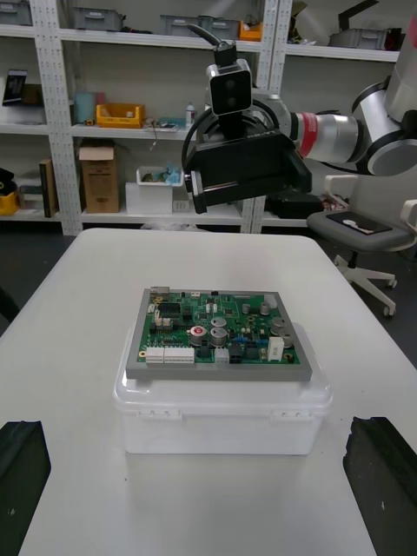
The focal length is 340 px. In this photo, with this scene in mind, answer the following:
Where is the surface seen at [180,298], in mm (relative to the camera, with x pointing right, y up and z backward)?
(-35, -30, -476)

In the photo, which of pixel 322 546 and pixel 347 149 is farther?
pixel 347 149

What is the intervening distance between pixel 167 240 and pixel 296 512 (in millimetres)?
816

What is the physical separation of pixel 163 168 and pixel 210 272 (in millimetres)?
1979

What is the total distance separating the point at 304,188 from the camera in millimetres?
330

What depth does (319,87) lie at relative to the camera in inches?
102.12

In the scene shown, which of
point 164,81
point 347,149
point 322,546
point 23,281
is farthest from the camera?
point 164,81

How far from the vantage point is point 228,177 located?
0.37 metres

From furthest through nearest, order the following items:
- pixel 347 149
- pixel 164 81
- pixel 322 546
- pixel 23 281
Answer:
pixel 164 81, pixel 23 281, pixel 347 149, pixel 322 546

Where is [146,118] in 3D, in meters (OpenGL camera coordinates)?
(-0.448, 1.199, -2.568)

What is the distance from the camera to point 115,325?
66.1 cm

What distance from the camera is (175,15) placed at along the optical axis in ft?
7.34

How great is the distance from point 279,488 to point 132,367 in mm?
231

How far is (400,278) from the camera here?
2323 millimetres

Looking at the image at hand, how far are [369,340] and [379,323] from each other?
77 mm

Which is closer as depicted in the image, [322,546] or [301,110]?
[322,546]

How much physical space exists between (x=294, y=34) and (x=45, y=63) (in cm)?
162.6

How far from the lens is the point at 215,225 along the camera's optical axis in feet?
9.14

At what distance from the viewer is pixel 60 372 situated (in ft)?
1.79

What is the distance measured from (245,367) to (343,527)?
20.8 centimetres

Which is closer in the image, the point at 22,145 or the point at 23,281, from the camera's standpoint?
the point at 23,281

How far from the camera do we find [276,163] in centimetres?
36.7

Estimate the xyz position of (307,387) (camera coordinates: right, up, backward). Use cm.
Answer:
(11.8, -12.7, -39.0)
